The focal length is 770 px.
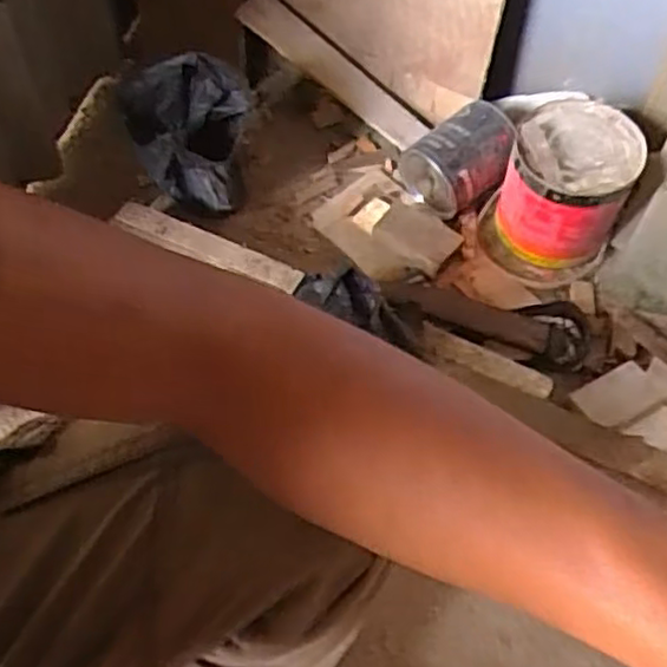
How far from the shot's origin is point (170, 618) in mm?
355

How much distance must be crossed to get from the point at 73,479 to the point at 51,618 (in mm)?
65

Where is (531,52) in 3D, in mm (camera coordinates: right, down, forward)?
(270, -383, 1042)

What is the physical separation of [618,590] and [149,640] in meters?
0.209

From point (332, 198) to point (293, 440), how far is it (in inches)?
31.63

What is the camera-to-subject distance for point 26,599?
365 mm

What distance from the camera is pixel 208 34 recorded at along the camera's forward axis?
117.9cm

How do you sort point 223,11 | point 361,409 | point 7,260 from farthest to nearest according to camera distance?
point 223,11
point 361,409
point 7,260

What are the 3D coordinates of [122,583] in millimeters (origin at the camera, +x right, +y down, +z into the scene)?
(-98, 116, 357)

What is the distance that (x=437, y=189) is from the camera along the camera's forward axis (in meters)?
1.020

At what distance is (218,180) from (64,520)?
626mm

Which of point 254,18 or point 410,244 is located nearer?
point 410,244

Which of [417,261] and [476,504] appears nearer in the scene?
[476,504]

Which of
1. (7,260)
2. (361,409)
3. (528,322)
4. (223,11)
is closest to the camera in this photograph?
(7,260)

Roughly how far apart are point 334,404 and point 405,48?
0.911 m

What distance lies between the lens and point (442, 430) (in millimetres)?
288

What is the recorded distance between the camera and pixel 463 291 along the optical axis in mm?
1016

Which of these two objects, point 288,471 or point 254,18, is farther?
point 254,18

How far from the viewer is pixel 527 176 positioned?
0.927m

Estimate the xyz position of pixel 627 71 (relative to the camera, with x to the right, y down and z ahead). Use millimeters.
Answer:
(381, -340, 997)

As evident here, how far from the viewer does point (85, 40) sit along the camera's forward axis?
1.260 m

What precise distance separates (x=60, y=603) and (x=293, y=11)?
3.222 feet

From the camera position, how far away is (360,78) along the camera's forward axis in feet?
3.689
